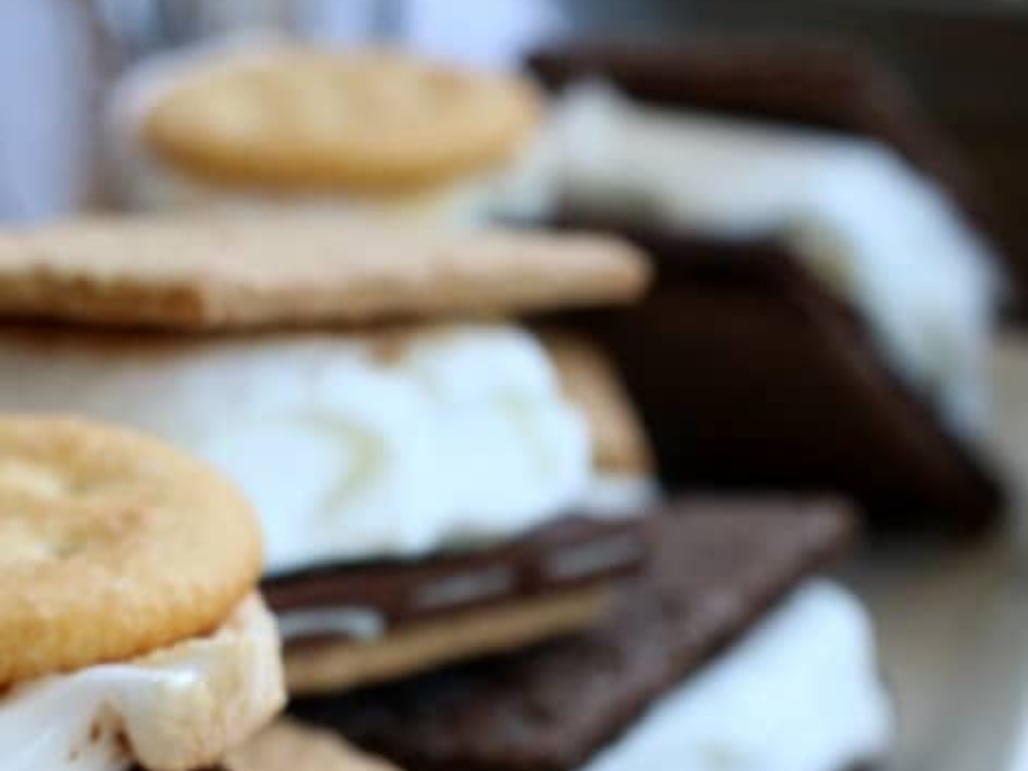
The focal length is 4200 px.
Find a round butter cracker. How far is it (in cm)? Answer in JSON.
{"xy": [340, 120], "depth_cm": 48.4}
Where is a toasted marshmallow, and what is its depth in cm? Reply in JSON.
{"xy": [306, 423], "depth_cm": 39.8}
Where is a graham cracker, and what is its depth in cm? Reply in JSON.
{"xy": [234, 273], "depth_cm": 39.1}
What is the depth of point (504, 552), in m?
0.407
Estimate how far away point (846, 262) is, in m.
0.493
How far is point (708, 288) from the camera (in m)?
0.495
